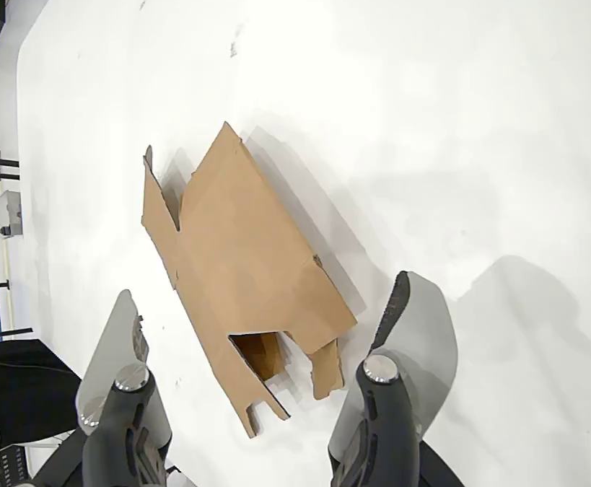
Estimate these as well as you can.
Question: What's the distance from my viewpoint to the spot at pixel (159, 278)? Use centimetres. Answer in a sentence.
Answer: The distance between the lens and the spot at pixel (159, 278) is 33.9 centimetres.

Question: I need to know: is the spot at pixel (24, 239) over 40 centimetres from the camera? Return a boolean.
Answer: true

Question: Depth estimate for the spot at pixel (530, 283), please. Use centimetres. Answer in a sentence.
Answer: The distance from the camera to the spot at pixel (530, 283) is 14.3 centimetres.

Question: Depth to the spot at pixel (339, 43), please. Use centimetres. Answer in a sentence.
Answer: From the viewpoint of this photo, the spot at pixel (339, 43) is 20.3 centimetres away.

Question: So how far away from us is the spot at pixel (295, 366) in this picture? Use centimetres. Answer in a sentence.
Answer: Relative to the camera, the spot at pixel (295, 366) sits at a depth of 22.3 centimetres.

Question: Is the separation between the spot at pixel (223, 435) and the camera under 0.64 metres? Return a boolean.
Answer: true

